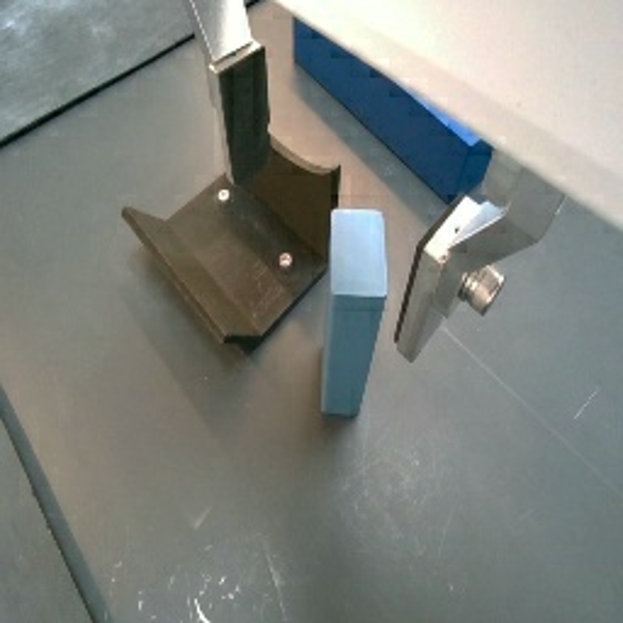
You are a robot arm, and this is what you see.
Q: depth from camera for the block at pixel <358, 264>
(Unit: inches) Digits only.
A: 7
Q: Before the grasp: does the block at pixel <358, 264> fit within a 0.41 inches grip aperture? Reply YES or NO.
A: NO
